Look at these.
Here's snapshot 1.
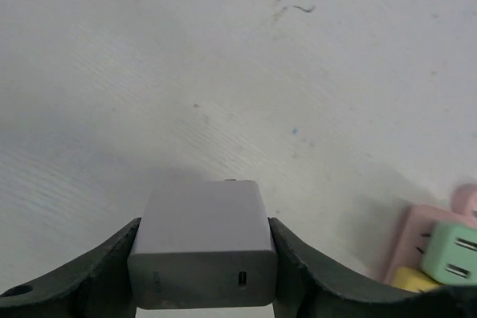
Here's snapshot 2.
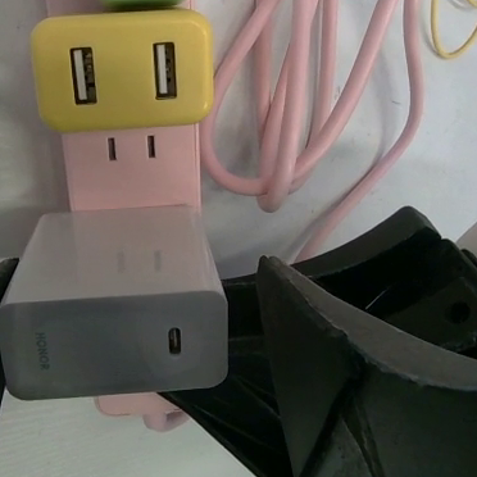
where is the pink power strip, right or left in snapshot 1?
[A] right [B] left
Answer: A
